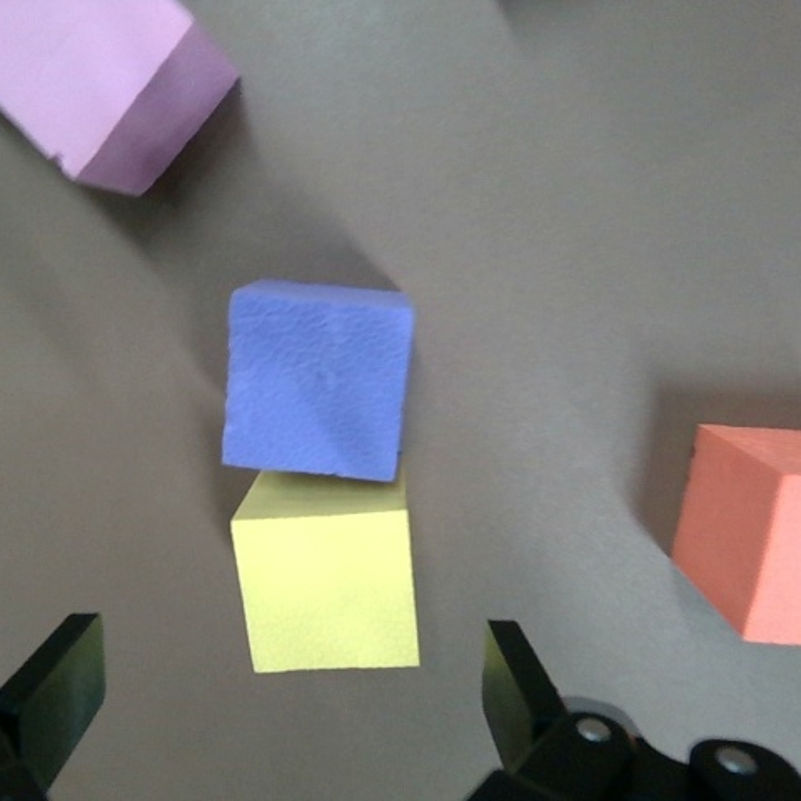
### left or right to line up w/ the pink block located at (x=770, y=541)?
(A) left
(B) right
B

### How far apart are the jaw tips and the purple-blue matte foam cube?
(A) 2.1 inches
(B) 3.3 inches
B

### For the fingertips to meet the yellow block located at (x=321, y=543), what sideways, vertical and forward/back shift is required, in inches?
right: 0.2 inches, up: 0.5 inches, forward: 2.2 inches

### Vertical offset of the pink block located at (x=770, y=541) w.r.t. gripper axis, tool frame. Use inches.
up: 0.5 inches

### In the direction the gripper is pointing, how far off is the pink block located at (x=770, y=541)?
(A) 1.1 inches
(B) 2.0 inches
B

